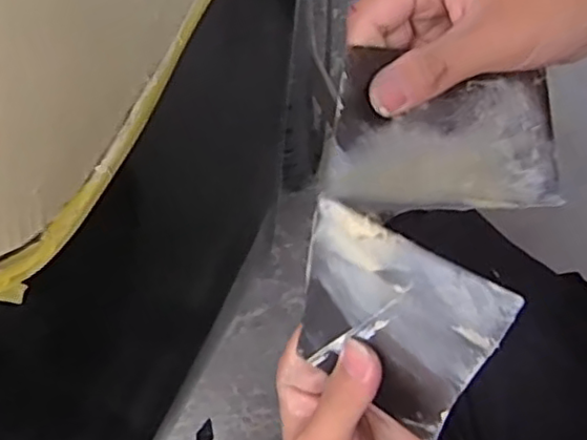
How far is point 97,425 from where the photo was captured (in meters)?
0.53

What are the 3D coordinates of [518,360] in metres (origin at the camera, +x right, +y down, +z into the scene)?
(0.179, 0.113, 0.533)

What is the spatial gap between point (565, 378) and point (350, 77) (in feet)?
1.12

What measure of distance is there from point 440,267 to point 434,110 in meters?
0.12

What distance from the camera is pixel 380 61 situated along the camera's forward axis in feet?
1.05

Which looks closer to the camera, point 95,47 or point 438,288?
point 438,288

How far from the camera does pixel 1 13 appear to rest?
296mm

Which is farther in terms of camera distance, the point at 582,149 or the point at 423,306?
the point at 582,149

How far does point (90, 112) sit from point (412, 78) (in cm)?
16.9

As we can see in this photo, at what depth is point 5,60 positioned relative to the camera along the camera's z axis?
0.981 feet

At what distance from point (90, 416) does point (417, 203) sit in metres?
0.34

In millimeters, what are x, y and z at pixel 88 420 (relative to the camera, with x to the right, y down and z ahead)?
(-160, 158, 523)

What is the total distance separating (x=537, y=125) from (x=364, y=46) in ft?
0.34

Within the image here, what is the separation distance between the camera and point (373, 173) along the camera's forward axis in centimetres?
30.9

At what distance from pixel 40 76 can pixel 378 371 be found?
20.2 cm

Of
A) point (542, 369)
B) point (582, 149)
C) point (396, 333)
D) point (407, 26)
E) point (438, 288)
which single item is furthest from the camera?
point (582, 149)

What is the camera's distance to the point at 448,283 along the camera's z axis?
0.736 feet

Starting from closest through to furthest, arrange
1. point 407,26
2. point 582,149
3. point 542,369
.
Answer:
point 407,26, point 542,369, point 582,149

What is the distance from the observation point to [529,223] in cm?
120.8

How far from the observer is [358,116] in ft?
1.02

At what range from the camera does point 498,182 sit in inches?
13.35

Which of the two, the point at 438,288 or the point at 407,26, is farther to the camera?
the point at 407,26

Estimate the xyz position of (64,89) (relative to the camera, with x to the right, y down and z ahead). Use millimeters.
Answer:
(-110, -61, 341)
